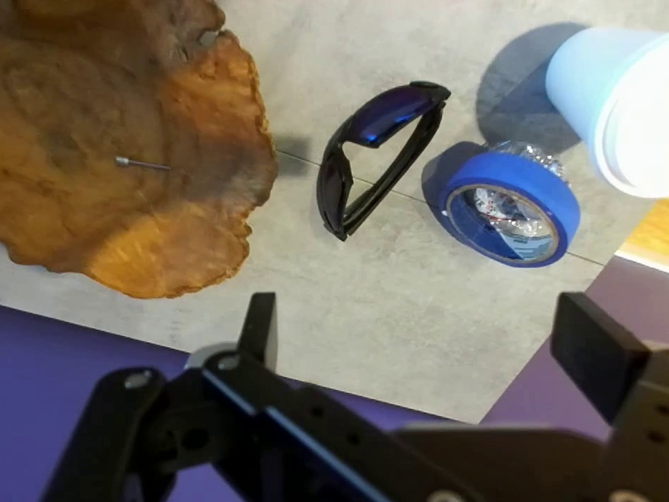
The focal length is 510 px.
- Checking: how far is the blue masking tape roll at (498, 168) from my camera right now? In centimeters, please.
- The blue masking tape roll at (498, 168) has a depth from the camera of 33.8 centimeters.
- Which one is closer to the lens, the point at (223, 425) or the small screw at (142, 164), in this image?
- Checking the point at (223, 425) against the small screw at (142, 164), the one with less depth is the point at (223, 425).
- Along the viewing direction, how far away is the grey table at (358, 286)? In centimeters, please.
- Along the camera's viewing axis, the grey table at (358, 286) is 45.3 centimeters out.
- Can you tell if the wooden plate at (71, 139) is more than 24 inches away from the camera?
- Nope.
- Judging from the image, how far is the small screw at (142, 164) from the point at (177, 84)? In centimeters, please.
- The direct distance between the small screw at (142, 164) and the point at (177, 84) works out to 6.7 centimeters.
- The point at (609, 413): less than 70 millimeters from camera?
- Nope.
